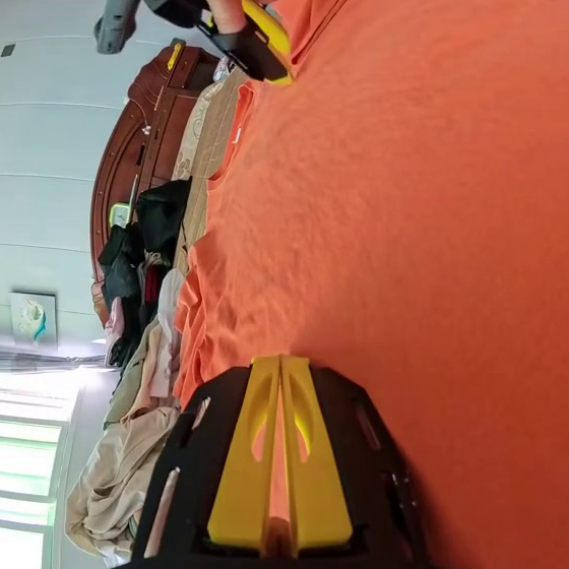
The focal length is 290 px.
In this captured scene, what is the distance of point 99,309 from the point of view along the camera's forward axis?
259.7 cm

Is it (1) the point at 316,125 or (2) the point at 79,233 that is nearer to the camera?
(1) the point at 316,125

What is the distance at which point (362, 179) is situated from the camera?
0.20 meters

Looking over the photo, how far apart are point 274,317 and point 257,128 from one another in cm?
40.5

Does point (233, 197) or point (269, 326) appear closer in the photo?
point (269, 326)

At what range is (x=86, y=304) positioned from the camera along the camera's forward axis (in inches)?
105.73

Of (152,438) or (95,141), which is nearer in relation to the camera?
(152,438)

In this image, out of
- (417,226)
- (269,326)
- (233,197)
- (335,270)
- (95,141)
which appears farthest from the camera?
(95,141)

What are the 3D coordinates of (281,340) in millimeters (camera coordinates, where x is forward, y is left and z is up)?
(254, 2, -49)

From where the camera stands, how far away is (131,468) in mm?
537

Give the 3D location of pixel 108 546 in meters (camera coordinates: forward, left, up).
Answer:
(0.443, 0.478, -0.636)

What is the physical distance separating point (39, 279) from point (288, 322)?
3.23 meters

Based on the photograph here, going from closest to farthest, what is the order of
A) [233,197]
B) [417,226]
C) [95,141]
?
[417,226]
[233,197]
[95,141]

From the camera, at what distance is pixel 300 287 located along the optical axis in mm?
247

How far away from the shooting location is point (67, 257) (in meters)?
2.41

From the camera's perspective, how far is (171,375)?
29.20 inches

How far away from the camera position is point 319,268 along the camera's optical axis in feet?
0.74

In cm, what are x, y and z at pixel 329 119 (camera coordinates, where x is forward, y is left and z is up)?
(26.6, -4.3, 16.4)

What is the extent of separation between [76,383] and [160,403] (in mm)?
2729

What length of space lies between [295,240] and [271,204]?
0.333 feet

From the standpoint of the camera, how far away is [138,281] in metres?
1.84

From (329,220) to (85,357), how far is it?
3.60 m

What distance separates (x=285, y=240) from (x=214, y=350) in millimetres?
223
